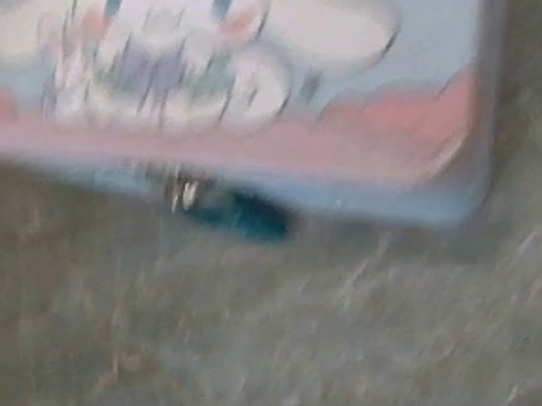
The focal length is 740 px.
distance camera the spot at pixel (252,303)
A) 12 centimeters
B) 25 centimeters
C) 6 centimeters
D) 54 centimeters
B
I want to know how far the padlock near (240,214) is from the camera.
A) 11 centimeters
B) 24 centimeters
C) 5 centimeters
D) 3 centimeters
B
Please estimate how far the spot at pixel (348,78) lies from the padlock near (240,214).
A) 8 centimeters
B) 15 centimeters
A
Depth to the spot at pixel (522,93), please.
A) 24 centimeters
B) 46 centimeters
A
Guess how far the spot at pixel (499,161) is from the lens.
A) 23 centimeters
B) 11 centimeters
A
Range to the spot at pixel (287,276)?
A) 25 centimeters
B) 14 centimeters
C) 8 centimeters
A
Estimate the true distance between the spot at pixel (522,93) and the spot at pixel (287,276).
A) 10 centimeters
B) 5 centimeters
A
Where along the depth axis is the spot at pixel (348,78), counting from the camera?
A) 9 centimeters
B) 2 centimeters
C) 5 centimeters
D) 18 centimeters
D
